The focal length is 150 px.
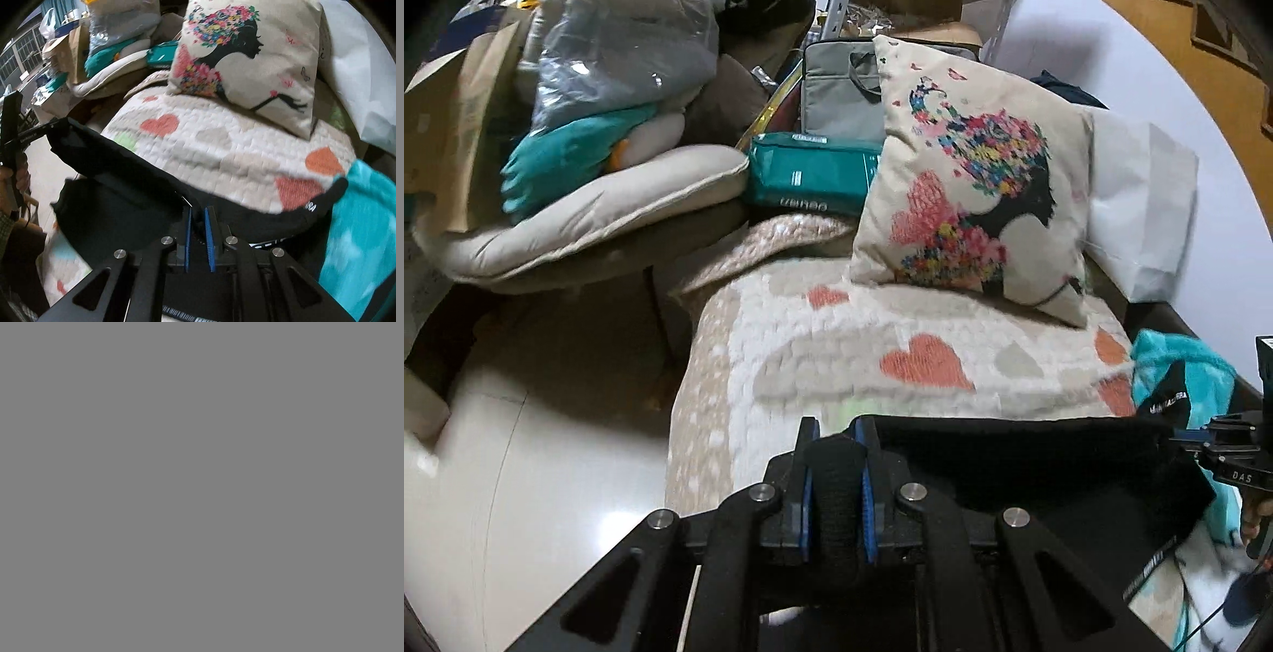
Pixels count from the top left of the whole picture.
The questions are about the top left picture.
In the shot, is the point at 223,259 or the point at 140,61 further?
the point at 140,61

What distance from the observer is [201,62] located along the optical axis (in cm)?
26.6

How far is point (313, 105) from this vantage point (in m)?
0.27

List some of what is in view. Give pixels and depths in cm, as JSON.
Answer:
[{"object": "heart-print blanket", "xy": [223, 148], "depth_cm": 26.3}]

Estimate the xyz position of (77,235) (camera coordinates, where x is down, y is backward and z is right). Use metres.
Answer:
(0.113, -0.187, -0.207)

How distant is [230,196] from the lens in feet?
0.77

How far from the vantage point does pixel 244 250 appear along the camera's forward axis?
0.223ft

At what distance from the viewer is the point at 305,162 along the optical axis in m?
0.23

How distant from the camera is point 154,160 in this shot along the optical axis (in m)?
0.28

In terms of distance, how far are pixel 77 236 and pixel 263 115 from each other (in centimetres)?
42.0

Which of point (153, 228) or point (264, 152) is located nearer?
point (153, 228)

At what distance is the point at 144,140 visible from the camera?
0.31 m

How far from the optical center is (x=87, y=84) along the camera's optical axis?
1.536ft

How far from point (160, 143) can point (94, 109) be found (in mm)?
1109

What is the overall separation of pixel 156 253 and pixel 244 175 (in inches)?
7.94

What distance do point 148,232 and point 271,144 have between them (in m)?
0.25

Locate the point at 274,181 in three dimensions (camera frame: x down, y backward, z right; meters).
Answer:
(0.017, -0.223, 0.127)

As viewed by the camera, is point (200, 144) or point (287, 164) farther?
point (200, 144)
